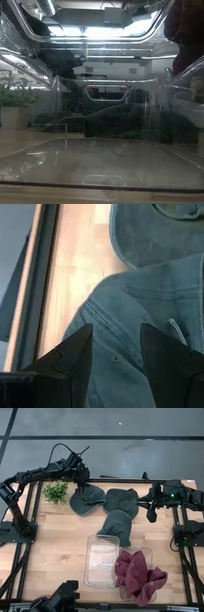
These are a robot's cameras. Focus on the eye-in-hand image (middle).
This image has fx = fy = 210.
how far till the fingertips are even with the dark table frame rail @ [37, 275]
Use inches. Around 5.7 in
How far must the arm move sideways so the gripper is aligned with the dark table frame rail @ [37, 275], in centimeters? Left: 8.5 cm
